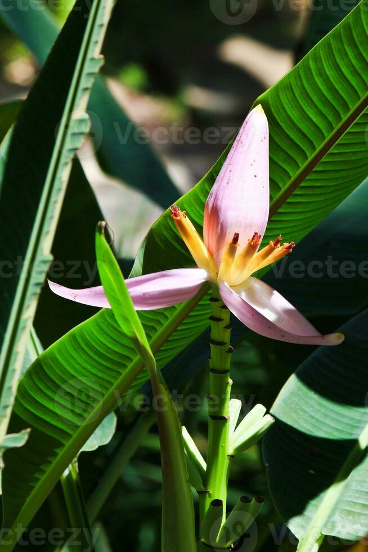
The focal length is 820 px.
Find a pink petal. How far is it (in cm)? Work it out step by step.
Position in the image: (240, 189)
Opposite edges: (218, 266), (260, 107)
Size in the image = √((260 - 218)² + (266 - 107)²) = 164 px
True size ≈ 12.5 cm
Depth = focal length · true size / size in the image = 820 · 12.5 / 164 = 62.5 cm
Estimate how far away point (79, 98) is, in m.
0.685
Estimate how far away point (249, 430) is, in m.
0.694
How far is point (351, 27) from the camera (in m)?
0.747
